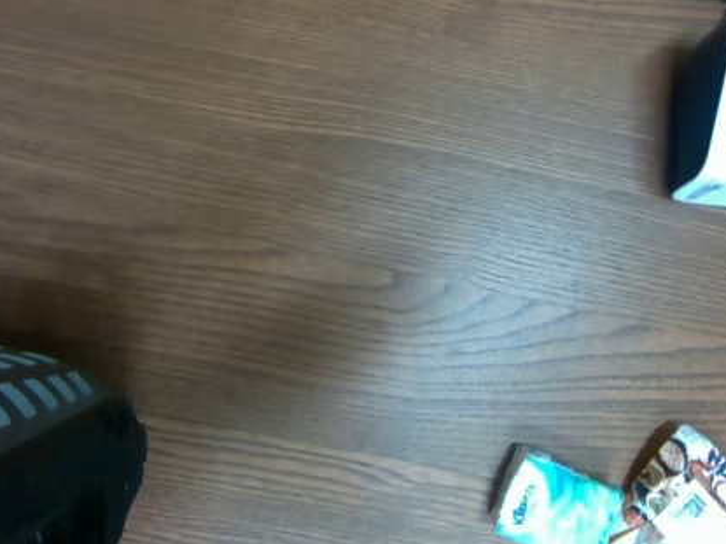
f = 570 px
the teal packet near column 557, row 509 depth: 361 millimetres.
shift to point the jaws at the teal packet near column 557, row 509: 79 millimetres to the right, then 246 millimetres down.
